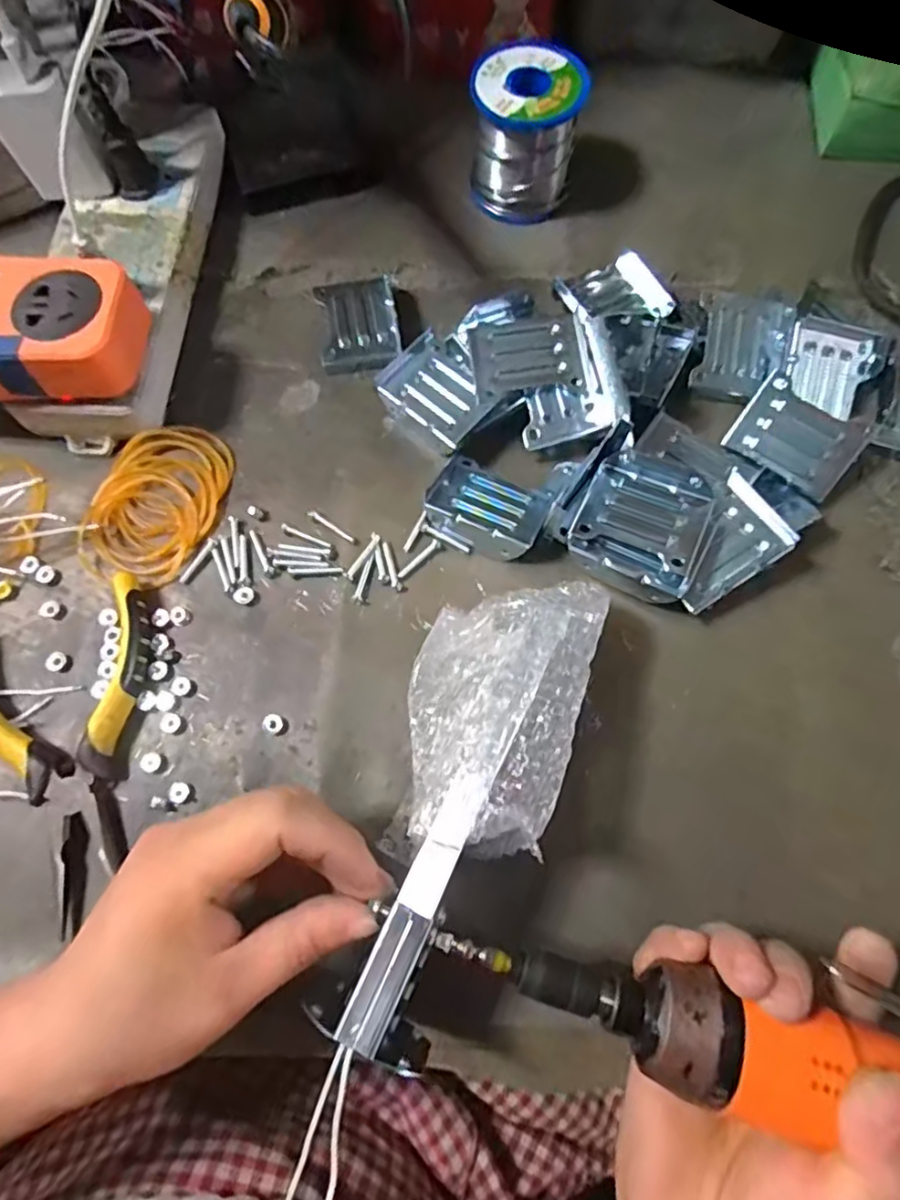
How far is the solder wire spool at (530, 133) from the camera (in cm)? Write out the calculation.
Endpoints: (541, 40), (495, 218)
Physical size ≈ 11.1 cm
Apparent size = √((541 − 495)² + (218 − 40)²) = 184 px
Focal length ≈ 630 px
Distance = focal length × physical size ÷ apparent size = 630 × 11.1 ÷ 184 = 38.0 cm
